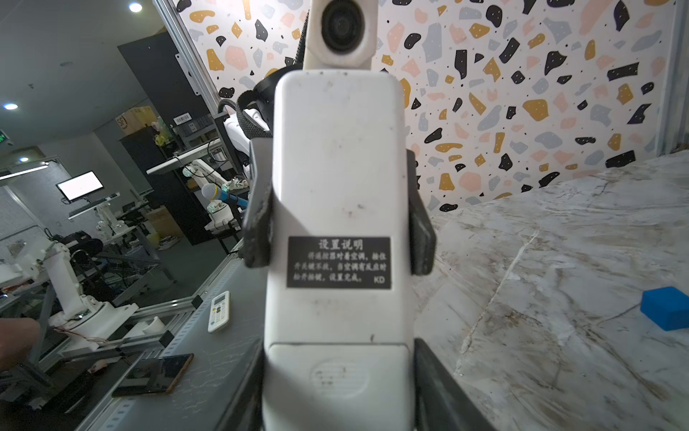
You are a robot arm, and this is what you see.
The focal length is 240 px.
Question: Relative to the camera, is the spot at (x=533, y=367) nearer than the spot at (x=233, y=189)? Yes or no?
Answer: yes

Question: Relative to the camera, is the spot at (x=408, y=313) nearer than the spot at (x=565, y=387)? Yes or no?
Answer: yes

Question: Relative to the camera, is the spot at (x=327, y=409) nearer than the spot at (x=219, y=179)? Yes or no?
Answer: yes

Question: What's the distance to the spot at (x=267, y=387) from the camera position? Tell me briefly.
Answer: I'd estimate 7.7 cm.

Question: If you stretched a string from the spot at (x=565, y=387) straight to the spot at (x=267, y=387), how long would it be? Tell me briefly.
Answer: Roughly 35.8 cm in a straight line.

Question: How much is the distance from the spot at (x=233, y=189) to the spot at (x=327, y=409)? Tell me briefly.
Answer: About 86.8 cm apart.

